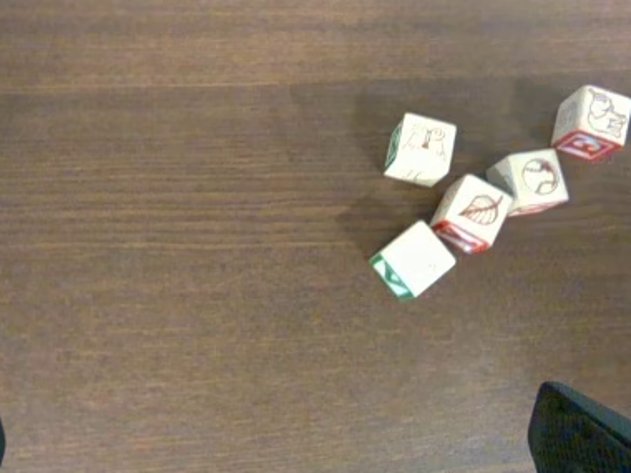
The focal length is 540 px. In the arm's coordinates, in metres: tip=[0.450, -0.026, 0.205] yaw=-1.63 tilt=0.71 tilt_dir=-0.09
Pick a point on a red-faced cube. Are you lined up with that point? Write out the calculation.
Red-faced cube: pixel (474, 208)
Where the gripper would land if lowered vertically: (256, 382)
Error right in the image ~ 0.118 m
Error up in the image ~ 0.094 m
Image right, in the arm's axes = (cos(yaw), sin(yaw)) = (cos(-1.63), sin(-1.63)) = (-0.059, -0.998)
Image up, in the arm's axes = (-sin(yaw), cos(yaw)) = (0.998, -0.059)
Move = error right * image right + error up * image up = 0.118 * (-0.059, -0.998) + 0.094 * (0.998, -0.059) = (0.087, -0.123) m
Target = tip + move = (0.450, -0.026) + (0.087, -0.123) = (0.537, -0.149) m
Distance to move = sqrt(0.087**2 + (-0.123)**2) = 0.151 m
Lined up (within 0.02 m)? 0.151 >= 0.02, so no
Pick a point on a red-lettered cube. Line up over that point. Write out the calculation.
Red-lettered cube: pixel (591, 125)
Where the gripper would land if lowered vertically: (256, 382)
Error right in the image ~ 0.192 m
Error up in the image ~ 0.147 m
Image right, in the arm's axes = (cos(yaw), sin(yaw)) = (cos(-1.63), sin(-1.63)) = (-0.059, -0.998)
Image up, in the arm's axes = (-sin(yaw), cos(yaw)) = (0.998, -0.059)
Move = error right * image right + error up * image up = 0.192 * (-0.059, -0.998) + 0.147 * (0.998, -0.059) = (0.135, -0.200) m
Target = tip + move = (0.450, -0.026) + (0.135, -0.200) = (0.585, -0.226) m
Distance to move = sqrt(0.135**2 + (-0.200)**2) = 0.241 m
Lined up to begin with (within 0.02 m)? 0.241 >= 0.02, so no
